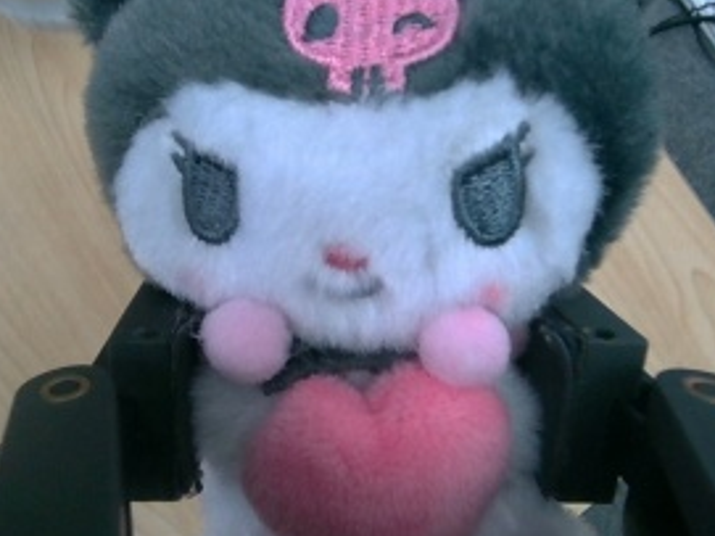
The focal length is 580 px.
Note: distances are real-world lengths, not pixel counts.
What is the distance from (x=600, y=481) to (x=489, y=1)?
6.2 cm

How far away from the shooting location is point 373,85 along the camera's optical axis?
0.214 feet

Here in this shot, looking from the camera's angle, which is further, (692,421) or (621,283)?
(621,283)

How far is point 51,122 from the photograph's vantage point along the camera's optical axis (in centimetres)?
29.4

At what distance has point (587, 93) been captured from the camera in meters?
0.068

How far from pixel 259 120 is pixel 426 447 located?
0.043m

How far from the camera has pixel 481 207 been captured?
0.229 ft

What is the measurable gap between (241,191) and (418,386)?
0.106 ft

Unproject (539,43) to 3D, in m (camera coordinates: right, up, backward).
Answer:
(0.020, 0.025, -0.066)

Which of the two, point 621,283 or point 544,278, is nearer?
point 544,278

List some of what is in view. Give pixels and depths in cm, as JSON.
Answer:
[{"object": "plush toy", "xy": [360, 223], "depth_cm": 6.8}]

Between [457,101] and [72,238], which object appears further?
[72,238]

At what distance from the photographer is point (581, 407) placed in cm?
7.6

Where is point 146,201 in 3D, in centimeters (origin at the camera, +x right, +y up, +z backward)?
(-2.7, 0.8, -7.0)

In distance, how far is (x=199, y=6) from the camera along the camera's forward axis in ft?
0.207

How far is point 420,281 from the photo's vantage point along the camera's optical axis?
0.071 m

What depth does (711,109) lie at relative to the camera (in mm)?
1111

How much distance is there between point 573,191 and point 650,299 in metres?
0.333
